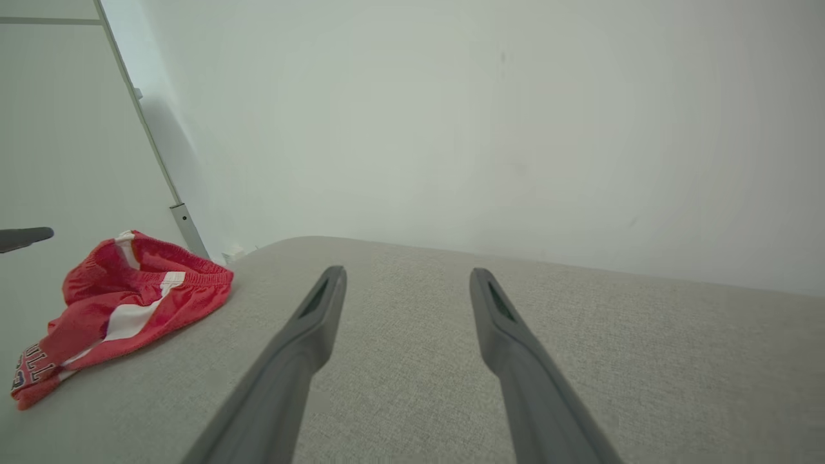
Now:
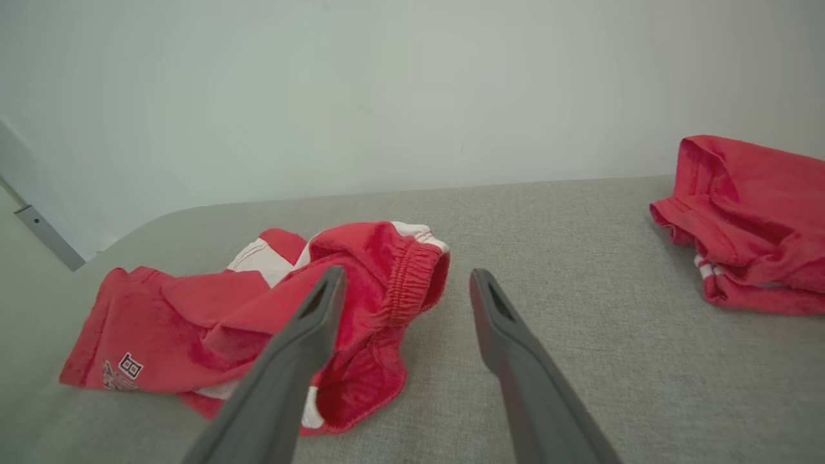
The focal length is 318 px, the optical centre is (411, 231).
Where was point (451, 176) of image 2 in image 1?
[608, 253]
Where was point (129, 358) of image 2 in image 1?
hidden
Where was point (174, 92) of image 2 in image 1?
[328, 125]
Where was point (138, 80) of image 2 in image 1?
[300, 111]
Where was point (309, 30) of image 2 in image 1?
[476, 78]
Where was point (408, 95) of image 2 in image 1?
[576, 155]
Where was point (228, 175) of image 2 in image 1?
[354, 208]
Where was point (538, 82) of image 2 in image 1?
[761, 159]
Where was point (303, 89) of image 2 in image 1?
[453, 136]
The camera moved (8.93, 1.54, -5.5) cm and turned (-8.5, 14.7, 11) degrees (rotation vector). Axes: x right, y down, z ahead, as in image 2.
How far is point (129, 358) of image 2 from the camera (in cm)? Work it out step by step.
Match in image 1: hidden, so can't triangulate
Estimated depth ≈ 22.0 cm
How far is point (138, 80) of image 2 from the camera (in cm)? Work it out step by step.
Match in image 1: (300, 111)
Lens distortion: too large to triangulate
Estimated depth ≈ 62.5 cm
